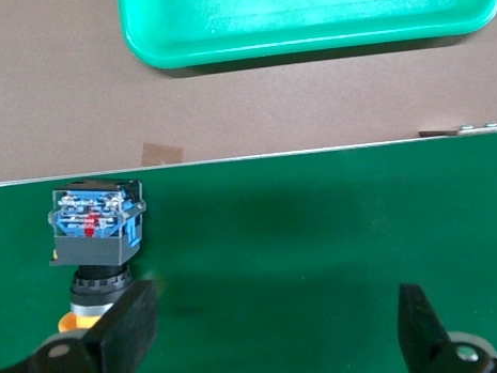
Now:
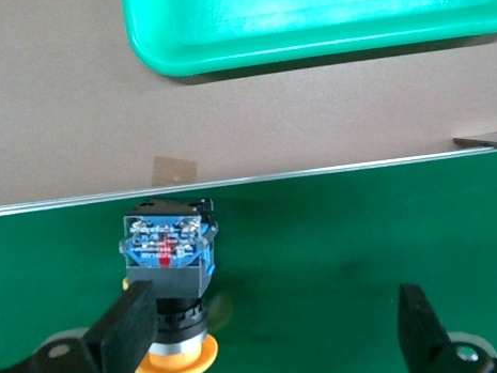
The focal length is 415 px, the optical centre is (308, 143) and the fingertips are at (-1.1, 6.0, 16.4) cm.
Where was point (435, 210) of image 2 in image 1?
[388, 190]
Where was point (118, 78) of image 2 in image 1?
[112, 70]
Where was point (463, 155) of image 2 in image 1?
[415, 141]
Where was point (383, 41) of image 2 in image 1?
[354, 40]
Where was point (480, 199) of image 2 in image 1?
[430, 181]
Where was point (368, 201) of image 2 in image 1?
[318, 183]
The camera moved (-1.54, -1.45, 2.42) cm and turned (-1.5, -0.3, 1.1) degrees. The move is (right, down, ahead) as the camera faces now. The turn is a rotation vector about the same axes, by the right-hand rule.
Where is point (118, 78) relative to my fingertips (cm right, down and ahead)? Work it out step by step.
Same point in image 1: (112, 70)
Lens distortion: small
Corrected for the turn = (112, 70) rotated by (1.5, 0.3, -1.1) degrees = (112, 63)
Disparity in y = 63 − 78 = -15 px
Pixels from centre = 63 − 143 = -80 px
Depth = (focal length × move down − pixels from centre × move ahead) / disparity = (415 × (-1.45) − (-80) × 2.42) / (-15) = (-601.75 − (-193.6)) / (-15) = -408.15 / (-15) = 27.2 cm
Right of the camera ≈ -12.6 cm
Down from the camera ≈ -4.3 cm
From the fingertips = (right, down, depth) − fingertips = (-12.6, -4.3, 27.2) − (-1.1, 6.0, 16.4) = (-11.5, -10.3, 10.8) cm
Between the fingers? no
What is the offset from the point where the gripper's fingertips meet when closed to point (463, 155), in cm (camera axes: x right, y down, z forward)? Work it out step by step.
Same point in image 1: (415, 141)
Lens distortion: small
Corrected for the turn = (415, 141) rotated by (1.5, 0.3, -1.1) degrees = (417, 128)
Disparity in x = 417 − 463 = -46 px
Pixels from centre = 417 − 308 = 109 px
Depth = (focal length × move right − pixels from centre × move ahead) / disparity = (415 × (-1.54) − 109 × 2.42) / (-46) = (-639.1 − 263.78) / (-46) = -902.88 / (-46) = 19.6 cm
Right of the camera = (x − centre x) × depth / focal length = (463 − 308) × 19.6 / 415 = 7.3 cm
Down from the camera = (y − centre y) × depth / focal length = (155 − 143) × 19.6 / 415 = 0.6 cm
From the fingertips = (right, down, depth) − fingertips = (7.3, 0.6, 19.6) − (-1.1, 6.0, 16.4) = (8.4, -5.4, 3.2) cm
Between the fingers? no
